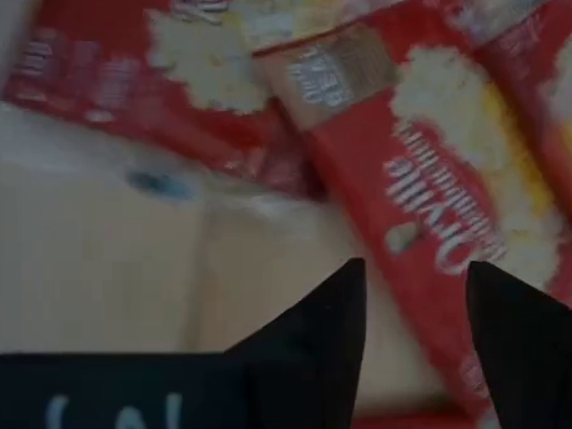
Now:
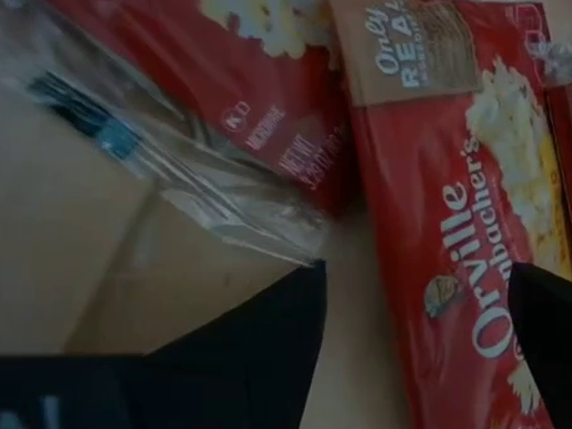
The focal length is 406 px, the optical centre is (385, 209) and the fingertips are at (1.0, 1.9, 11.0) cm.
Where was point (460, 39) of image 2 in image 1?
[372, 50]
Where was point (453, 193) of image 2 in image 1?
[395, 165]
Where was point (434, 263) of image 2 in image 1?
[392, 217]
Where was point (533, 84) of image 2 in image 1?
[464, 49]
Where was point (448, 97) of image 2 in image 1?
[371, 98]
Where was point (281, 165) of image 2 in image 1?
[270, 181]
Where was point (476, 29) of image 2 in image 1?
[389, 33]
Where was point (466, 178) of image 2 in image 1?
[404, 151]
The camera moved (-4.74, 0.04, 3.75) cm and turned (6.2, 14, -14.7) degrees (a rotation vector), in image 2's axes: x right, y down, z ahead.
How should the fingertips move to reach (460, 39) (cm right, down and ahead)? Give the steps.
Same point in image 1: (372, 50)
Lens distortion: small
Corrected for the turn = (372, 50) rotated by (-6.2, -14, 14.7) degrees = (309, 84)
Shift in x = 309 − 460 = -151 px
Pixels from centre = 309 − 385 = -76 px
Depth = (focal length × move right − pixels from centre × move ahead) ÷ shift = (406 × (-4.74) − (-76) × 3.75) ÷ (-151) = (-1924.44 − (-285)) ÷ (-151) = -1639.44 ÷ (-151) = 10.9 cm
Right of the camera = (x − centre x) × depth ÷ focal length = (460 − 385) × 10.9 ÷ 406 = 2.0 cm
Down from the camera = (y − centre y) × depth ÷ focal length = (39 − 209) × 10.9 ÷ 406 = -4.6 cm
From the fingertips = (right, down, depth) − fingertips = (2.0, -4.6, 10.9) − (1.0, 1.9, 11.0) = (1.0, -6.5, -0.1) cm
Between the fingers? no
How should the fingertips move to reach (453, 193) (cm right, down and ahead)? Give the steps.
Same point in image 1: (395, 165)
Lens distortion: small
Corrected for the turn = (395, 165) rotated by (-6.2, -14, 14.7) degrees = (301, 200)
Shift in x = 301 − 453 = -152 px
Pixels from centre = 301 − 385 = -84 px
Depth = (focal length × move right − pixels from centre × move ahead) ÷ shift = (406 × (-4.74) − (-84) × 3.75) ÷ (-152) = (-1924.44 − (-315)) ÷ (-152) = -1609.44 ÷ (-152) = 10.6 cm
Right of the camera = (x − centre x) × depth ÷ focal length = (453 − 385) × 10.6 ÷ 406 = 1.8 cm
Down from the camera = (y − centre y) × depth ÷ focal length = (193 − 209) × 10.6 ÷ 406 = -0.4 cm
From the fingertips = (right, down, depth) − fingertips = (1.8, -0.4, 10.6) − (1.0, 1.9, 11.0) = (0.8, -2.3, -0.4) cm
Between the fingers? no
